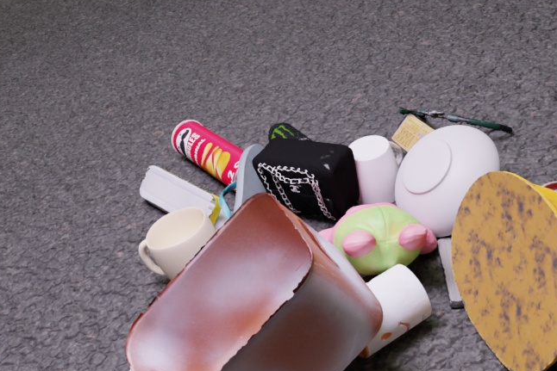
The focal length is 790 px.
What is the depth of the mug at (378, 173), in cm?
125.6
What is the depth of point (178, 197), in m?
1.30
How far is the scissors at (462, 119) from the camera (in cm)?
133.8
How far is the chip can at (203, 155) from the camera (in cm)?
139.6
